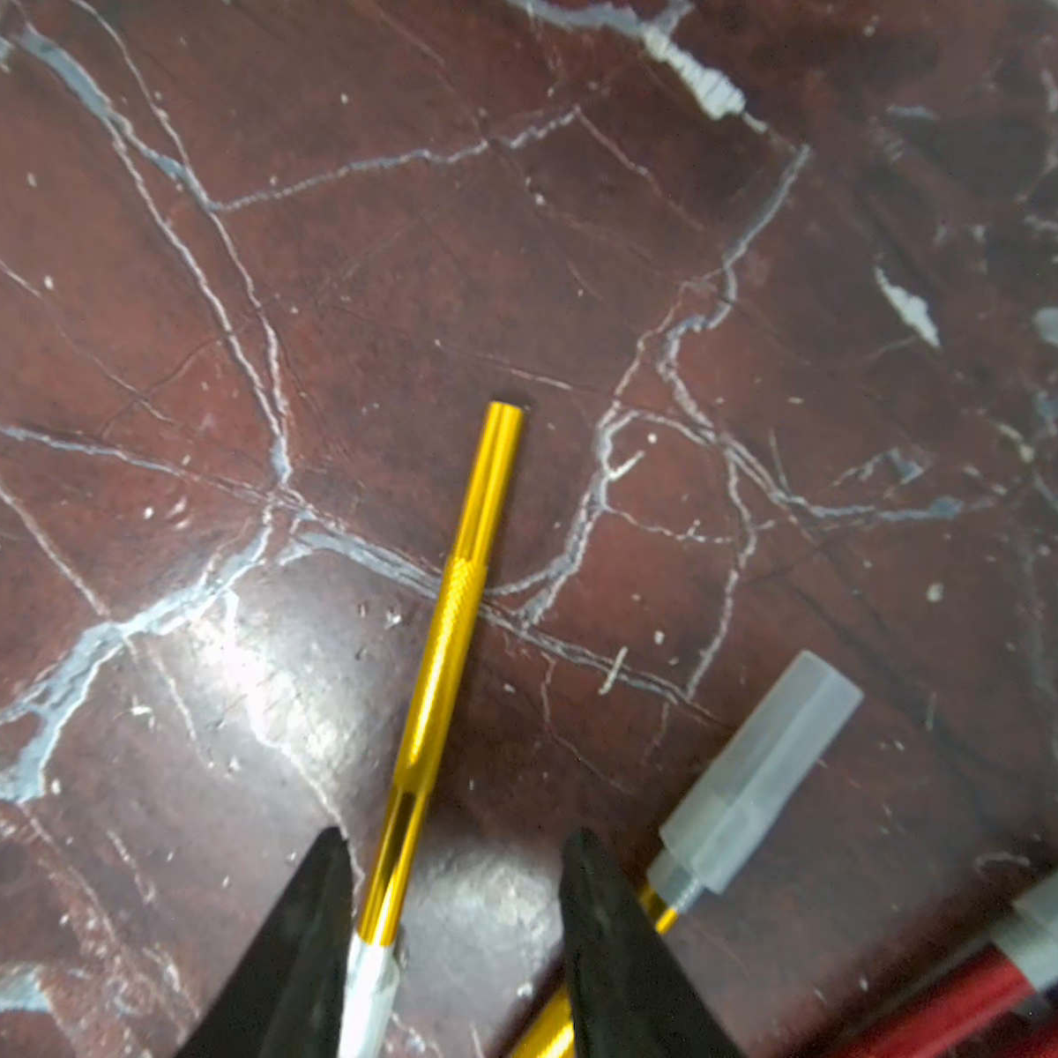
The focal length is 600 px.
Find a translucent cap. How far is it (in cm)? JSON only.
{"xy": [728, 809], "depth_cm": 10.0}
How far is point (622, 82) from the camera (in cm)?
10.6
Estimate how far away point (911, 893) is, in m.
0.110
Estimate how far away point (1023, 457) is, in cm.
10.5
